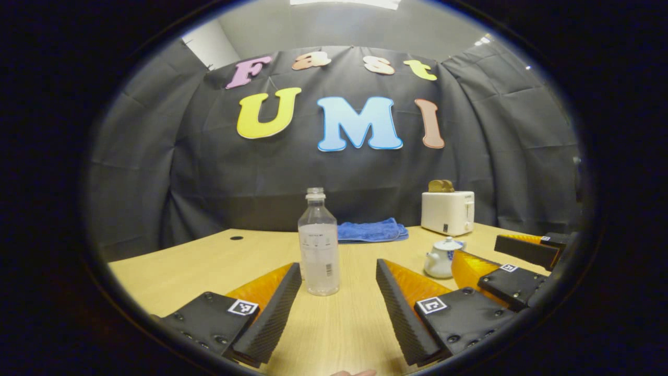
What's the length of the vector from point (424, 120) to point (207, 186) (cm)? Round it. 119
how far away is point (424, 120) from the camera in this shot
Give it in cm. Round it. 70
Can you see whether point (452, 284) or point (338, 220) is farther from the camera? point (338, 220)
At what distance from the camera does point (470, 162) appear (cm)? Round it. 70
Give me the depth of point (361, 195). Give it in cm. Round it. 69
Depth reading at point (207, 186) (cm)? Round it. 69
